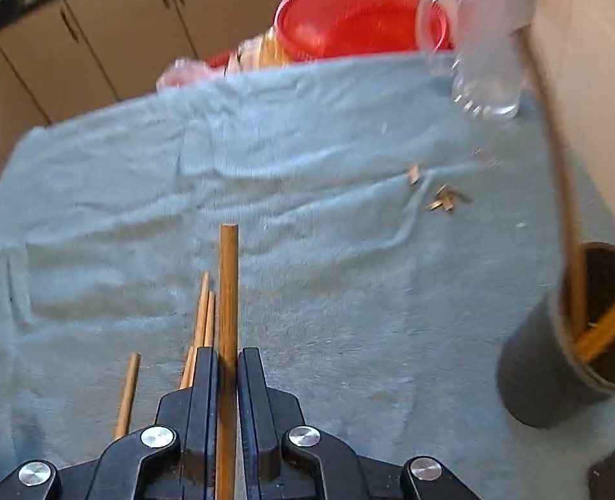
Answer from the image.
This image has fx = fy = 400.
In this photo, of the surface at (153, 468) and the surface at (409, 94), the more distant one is the surface at (409, 94).
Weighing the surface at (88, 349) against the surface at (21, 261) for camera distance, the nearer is the surface at (88, 349).
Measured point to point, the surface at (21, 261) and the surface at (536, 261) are 483 mm apart.
